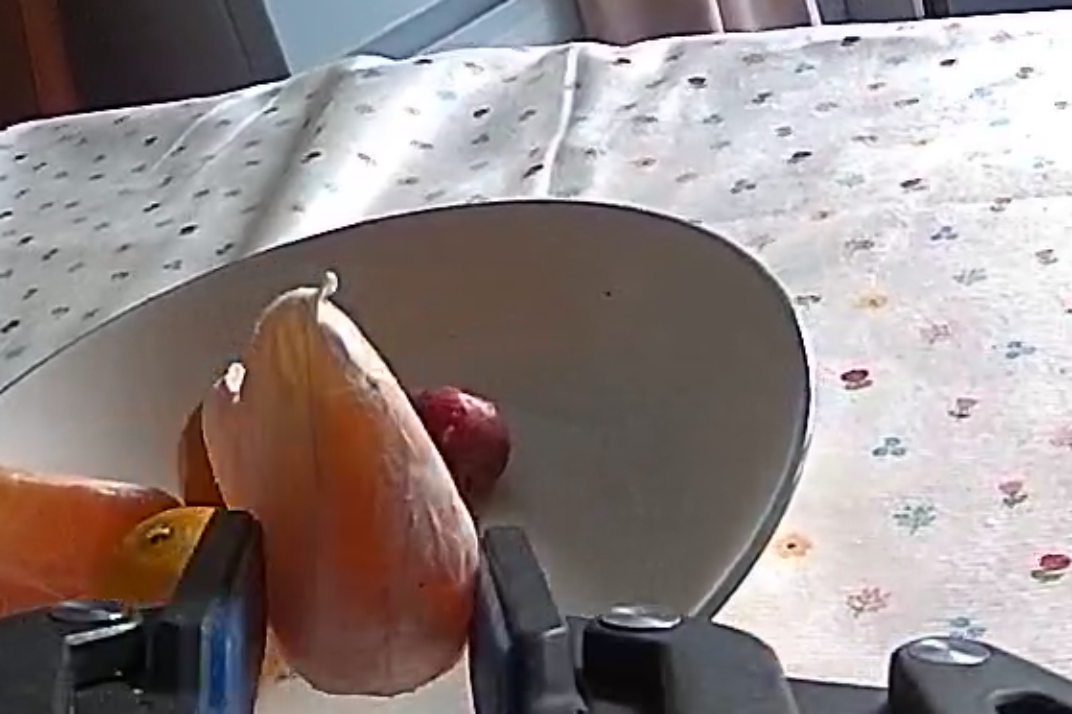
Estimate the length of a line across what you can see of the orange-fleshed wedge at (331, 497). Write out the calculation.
True size ~ 1.7 cm
Edge pixels: (260, 524), (440, 458)
Apparent size = sqrt((440 - 260)**2 + (524 - 458)**2) = 192 px
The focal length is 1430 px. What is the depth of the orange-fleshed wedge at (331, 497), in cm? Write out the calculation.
Distance from the camera = focal length * true size / apparent size = 1430 * 1.7 / 192 = 12.7 cm
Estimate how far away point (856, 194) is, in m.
0.374
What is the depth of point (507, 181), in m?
0.459
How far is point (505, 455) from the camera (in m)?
0.295
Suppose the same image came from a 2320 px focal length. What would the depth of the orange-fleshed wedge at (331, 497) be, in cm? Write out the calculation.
Distance from the camera = focal length * true size / apparent size = 2320 * 1.7 / 192 = 20.5 cm
